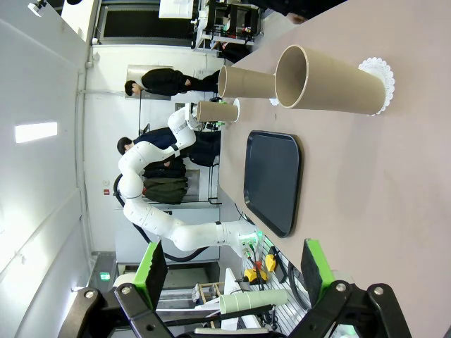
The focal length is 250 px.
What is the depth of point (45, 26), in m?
2.01
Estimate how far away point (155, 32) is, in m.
3.79
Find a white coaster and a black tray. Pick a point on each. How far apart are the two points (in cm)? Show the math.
White coaster: pixel (375, 66), depth: about 33.3 cm
Black tray: pixel (273, 154), depth: about 71.0 cm
Difference in the image plane: about 15.8 cm
Depth difference = 71.0 - 33.3 = 37.7 cm
Total distance = sqrt(difference in the image plane^2 + depth difference^2) = sqrt(15.8^2 + 37.7^2) = 40.9 cm
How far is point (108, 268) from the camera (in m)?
4.37
